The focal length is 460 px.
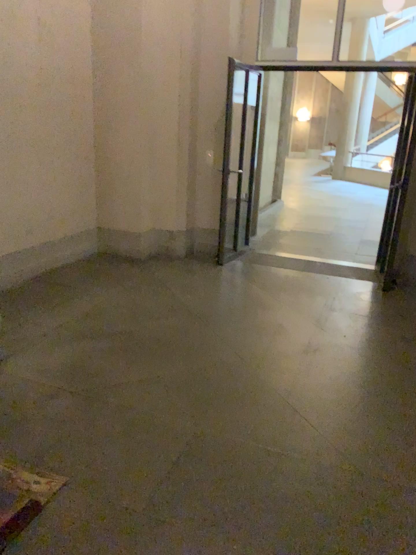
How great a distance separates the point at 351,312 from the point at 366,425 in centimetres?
163

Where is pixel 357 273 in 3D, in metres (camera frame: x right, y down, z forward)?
(1.61, -0.03, 5.00)

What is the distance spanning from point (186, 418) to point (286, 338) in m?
1.24

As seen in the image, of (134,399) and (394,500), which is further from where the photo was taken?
(134,399)

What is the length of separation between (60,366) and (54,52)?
3.05m

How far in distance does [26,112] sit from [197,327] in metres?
2.36

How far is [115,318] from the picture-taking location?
3.62m

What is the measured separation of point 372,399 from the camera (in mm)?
2711

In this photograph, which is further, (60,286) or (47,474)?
(60,286)

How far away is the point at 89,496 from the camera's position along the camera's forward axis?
191 cm

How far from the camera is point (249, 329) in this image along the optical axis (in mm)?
3545

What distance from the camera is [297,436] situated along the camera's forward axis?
92.7 inches

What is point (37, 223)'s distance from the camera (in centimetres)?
429

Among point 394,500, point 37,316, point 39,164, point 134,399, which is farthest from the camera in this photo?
point 39,164

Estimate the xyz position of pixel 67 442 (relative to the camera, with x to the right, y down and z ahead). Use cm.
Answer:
(-68, 80, 221)

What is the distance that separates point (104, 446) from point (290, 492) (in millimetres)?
884

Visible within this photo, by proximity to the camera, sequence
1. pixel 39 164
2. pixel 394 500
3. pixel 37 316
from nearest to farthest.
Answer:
pixel 394 500, pixel 37 316, pixel 39 164

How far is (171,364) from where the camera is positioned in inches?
118

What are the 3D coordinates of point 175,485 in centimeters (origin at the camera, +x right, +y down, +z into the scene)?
(-14, 90, 199)

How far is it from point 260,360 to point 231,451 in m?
0.95

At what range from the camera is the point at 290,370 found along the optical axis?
2979mm

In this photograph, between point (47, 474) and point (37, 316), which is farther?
point (37, 316)

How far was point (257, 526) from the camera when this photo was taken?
1.81m
